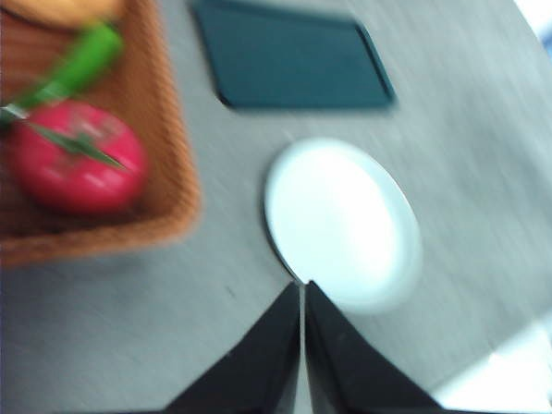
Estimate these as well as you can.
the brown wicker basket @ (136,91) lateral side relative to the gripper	Left
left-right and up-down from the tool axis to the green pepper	Left 17.1 centimeters and up 6.2 centimeters
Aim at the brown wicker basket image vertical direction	Up
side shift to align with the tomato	Left 14.8 centimeters
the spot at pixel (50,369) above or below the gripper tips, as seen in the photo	Below
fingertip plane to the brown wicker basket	26.1 centimeters
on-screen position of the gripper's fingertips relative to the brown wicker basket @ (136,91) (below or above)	Below
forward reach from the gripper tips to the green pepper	26.5 centimeters
